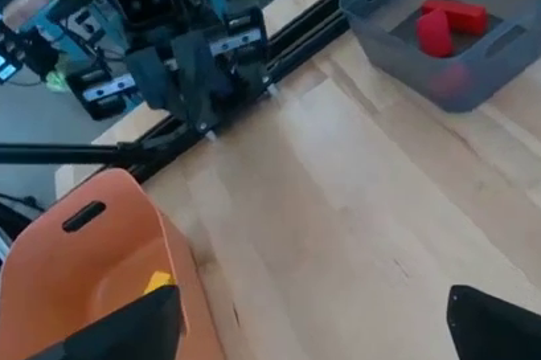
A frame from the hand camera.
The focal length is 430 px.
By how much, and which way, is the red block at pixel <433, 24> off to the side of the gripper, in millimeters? The lateral shift required before the jaws line up with the red block at pixel <433, 24> is 154 mm right.
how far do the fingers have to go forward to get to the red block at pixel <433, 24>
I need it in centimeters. The along-axis distance from the fingertips to the red block at pixel <433, 24> works out to 40.9 cm.
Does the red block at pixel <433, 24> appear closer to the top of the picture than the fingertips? Yes.
